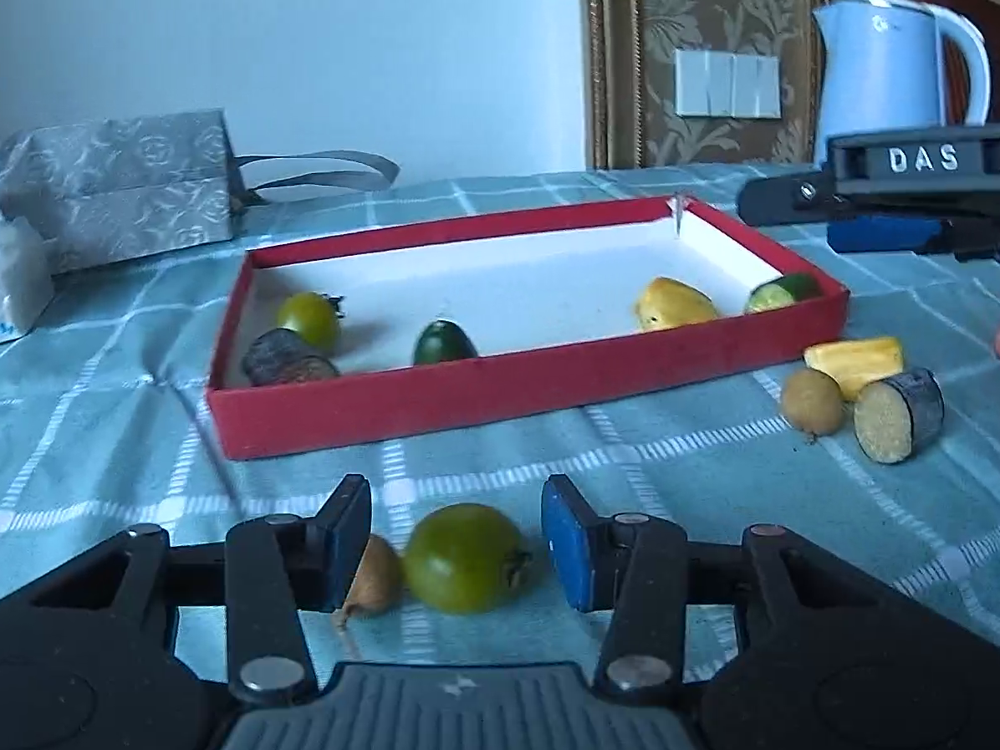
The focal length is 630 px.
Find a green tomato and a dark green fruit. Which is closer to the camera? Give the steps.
Green tomato: pixel (466, 558), depth ≈ 16.5 cm
Dark green fruit: pixel (443, 343), depth ≈ 25.3 cm
Comparison: 16.5 < 25.3
Closer to the camera: green tomato
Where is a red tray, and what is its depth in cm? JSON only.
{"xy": [540, 286], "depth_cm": 38.7}
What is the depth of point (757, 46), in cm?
73.7
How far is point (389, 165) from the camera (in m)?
0.65
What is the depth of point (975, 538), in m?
0.16
